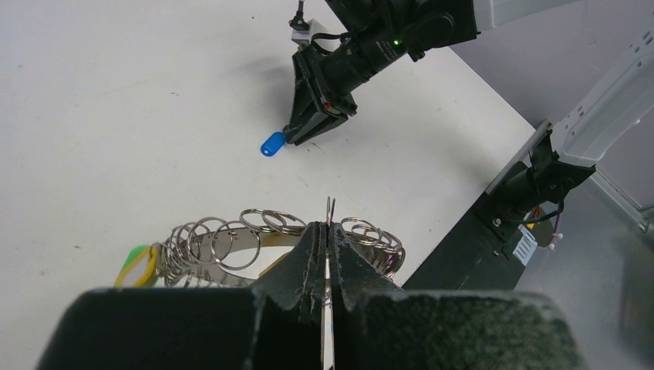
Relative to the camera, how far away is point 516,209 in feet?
1.86

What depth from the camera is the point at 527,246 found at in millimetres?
563

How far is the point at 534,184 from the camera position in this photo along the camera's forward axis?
52.1cm

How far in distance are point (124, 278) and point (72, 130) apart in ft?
0.67

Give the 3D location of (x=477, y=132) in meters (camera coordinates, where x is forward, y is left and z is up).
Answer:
(0.660, -0.290, 0.109)

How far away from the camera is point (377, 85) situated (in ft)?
2.07

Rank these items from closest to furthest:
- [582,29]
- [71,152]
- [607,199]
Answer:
[71,152], [582,29], [607,199]

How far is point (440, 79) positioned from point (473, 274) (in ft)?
1.37

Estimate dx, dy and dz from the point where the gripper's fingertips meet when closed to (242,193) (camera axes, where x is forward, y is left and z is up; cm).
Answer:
(29.4, 11.6, 1.1)

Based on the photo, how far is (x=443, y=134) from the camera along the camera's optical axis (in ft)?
2.04

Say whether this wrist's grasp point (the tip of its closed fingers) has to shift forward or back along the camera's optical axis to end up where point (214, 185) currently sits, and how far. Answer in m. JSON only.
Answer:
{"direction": "forward", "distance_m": 0.287}

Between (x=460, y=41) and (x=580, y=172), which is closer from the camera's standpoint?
(x=460, y=41)

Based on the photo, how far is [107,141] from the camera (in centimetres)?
41.5

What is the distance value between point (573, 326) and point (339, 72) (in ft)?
1.74

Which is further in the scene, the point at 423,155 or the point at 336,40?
the point at 423,155

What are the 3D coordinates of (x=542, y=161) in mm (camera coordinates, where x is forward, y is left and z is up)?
(497, -317, 40)

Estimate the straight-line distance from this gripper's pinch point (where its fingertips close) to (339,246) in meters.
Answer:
0.04

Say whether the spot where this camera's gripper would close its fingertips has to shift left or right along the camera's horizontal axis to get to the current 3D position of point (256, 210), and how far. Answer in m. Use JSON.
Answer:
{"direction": "left", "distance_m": 0.093}

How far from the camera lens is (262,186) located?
0.46m

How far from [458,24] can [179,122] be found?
37.2 cm

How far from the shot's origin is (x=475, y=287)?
488 mm

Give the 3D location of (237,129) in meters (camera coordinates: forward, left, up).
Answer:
(0.490, 0.138, 0.085)

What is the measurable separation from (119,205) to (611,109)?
590 mm

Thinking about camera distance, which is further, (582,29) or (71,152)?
(582,29)

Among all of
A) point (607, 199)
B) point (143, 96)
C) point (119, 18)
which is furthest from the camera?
point (607, 199)

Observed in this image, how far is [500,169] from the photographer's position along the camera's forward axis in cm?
63.5

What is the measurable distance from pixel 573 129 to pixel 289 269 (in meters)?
0.49
